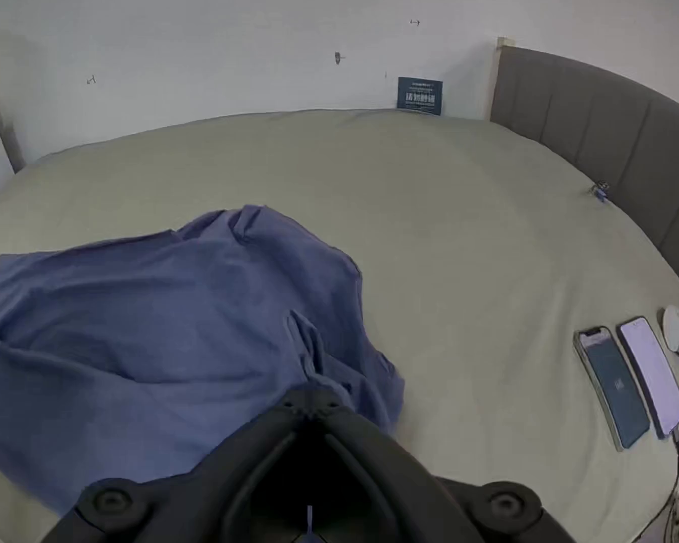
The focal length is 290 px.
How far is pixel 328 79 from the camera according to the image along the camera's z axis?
854mm

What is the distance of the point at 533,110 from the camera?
2.114 ft

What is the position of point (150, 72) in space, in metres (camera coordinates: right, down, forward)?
(-0.676, -0.727, 0.714)

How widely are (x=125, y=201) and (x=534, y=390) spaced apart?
0.636 m

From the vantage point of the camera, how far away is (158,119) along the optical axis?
2.772 feet

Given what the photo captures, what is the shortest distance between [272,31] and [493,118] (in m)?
0.833

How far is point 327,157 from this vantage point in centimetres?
51.7

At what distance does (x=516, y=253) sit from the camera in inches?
12.95

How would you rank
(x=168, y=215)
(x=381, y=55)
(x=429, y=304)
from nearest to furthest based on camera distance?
(x=429, y=304)
(x=168, y=215)
(x=381, y=55)

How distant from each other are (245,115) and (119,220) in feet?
2.182

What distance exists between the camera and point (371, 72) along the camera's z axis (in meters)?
0.847

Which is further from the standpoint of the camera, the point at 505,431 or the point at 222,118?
the point at 222,118

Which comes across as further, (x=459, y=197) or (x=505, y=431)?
(x=459, y=197)

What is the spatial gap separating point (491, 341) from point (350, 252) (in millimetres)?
177

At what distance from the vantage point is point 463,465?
6.64 inches

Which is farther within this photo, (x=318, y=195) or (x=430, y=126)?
(x=430, y=126)

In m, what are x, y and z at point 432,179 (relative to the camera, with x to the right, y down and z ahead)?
(0.162, -0.157, 0.463)

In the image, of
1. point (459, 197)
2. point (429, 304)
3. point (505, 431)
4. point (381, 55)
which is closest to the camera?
point (505, 431)

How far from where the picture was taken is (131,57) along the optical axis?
652mm

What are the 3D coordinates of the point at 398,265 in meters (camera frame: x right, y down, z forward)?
(0.065, -0.006, 0.310)

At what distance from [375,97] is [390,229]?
31.79 inches

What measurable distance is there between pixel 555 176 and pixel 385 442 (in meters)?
0.664

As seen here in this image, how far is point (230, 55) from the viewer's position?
0.743 m
